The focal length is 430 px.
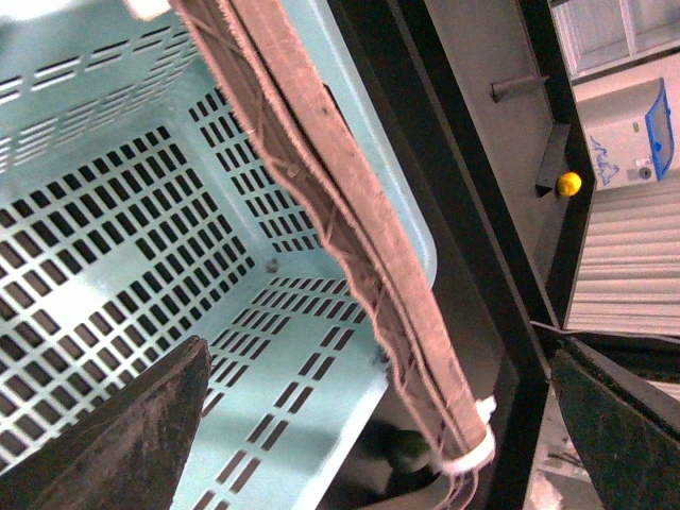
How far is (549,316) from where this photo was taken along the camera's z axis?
3.242ft

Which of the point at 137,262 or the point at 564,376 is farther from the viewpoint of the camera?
the point at 137,262

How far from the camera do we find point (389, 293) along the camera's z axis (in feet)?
0.473

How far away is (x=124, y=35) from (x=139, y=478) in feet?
0.751

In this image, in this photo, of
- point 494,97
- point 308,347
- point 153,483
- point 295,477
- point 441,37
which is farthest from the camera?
point 494,97

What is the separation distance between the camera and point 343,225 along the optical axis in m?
0.133

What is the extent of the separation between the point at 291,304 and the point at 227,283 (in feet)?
0.243

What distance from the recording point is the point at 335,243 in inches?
5.28

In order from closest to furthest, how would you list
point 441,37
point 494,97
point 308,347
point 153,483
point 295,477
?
point 153,483, point 295,477, point 308,347, point 441,37, point 494,97

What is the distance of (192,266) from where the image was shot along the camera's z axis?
41.1cm

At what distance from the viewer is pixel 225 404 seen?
0.339 m

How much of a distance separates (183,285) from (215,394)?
0.362 feet

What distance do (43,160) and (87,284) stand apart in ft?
0.330

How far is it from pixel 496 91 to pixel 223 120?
865mm

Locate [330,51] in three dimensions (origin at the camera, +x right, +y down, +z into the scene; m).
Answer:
(-0.006, -0.146, 0.294)

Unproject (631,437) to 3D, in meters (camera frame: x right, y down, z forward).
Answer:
(0.054, 0.032, 0.077)

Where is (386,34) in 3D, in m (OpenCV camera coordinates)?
(0.070, -0.336, 0.627)

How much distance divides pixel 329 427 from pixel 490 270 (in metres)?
0.625

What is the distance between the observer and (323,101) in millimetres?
121

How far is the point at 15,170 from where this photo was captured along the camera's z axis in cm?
30.9

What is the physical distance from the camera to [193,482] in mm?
284

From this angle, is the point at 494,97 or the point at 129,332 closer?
the point at 129,332

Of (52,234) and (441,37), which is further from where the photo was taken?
(441,37)
